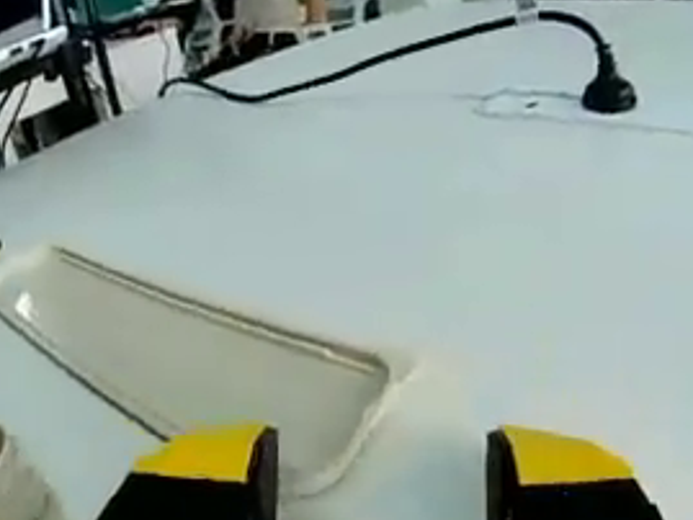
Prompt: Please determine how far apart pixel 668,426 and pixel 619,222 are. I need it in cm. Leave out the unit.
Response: 10.8

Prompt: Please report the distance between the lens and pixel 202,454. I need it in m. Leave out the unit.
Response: 0.095

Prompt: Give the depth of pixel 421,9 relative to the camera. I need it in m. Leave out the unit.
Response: 0.932

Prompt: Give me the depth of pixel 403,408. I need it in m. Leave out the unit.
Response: 0.150

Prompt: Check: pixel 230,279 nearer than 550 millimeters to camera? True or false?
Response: true

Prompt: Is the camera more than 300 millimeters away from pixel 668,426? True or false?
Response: false

